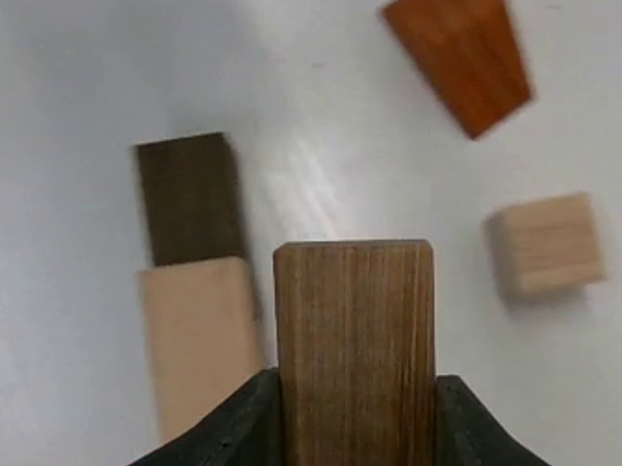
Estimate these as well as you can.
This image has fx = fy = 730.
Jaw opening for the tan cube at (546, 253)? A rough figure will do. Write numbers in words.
Three centimetres.
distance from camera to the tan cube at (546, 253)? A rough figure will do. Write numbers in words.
Twenty-three centimetres.
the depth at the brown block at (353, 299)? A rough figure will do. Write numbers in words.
Fourteen centimetres.
